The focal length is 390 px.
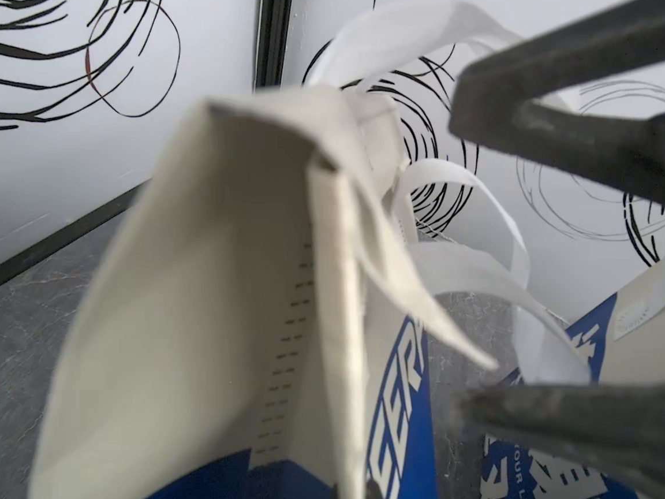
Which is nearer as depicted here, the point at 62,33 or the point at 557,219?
the point at 62,33

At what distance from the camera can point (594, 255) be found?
1.731ft

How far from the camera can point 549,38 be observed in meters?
0.07

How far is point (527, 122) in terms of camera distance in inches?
3.46

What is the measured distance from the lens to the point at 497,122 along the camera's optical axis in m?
0.09

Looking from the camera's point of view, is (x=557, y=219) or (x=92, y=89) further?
(x=557, y=219)

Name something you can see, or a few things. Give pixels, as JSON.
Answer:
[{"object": "takeout bag", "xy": [187, 317]}]

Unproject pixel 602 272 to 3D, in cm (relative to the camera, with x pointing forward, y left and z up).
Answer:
(53.1, -38.8, -3.2)

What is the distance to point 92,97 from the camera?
0.43m

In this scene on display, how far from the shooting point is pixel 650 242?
0.48 metres

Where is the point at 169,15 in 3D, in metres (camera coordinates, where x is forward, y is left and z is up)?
(0.471, 0.184, 0.248)

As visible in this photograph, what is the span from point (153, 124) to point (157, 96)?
0.110ft

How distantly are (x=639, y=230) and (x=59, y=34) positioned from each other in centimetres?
67.5

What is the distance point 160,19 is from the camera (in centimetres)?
46.3

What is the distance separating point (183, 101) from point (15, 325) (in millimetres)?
321

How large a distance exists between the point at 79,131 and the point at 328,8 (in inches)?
13.88

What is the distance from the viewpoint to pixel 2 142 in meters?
0.38

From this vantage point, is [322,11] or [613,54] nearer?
[613,54]
